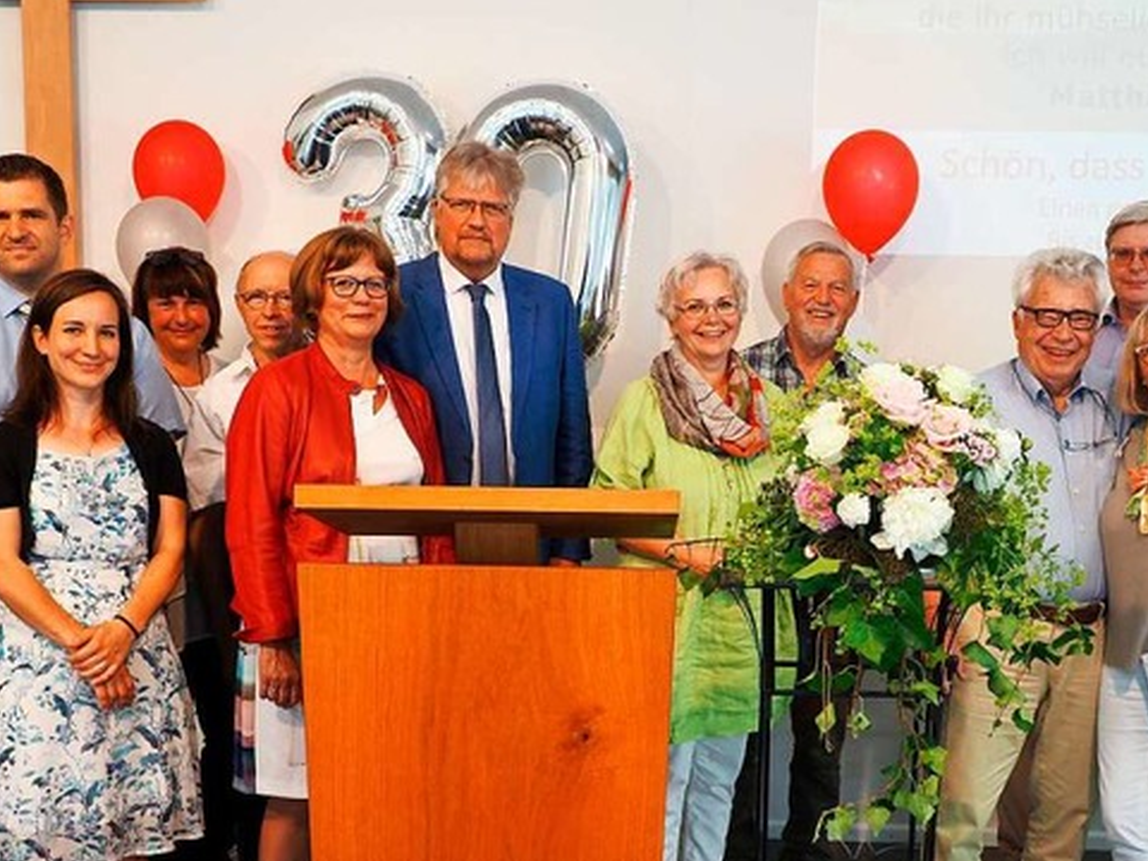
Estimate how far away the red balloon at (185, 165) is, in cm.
393.0
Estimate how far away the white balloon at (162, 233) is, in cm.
370.1
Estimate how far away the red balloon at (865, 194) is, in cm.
384.2
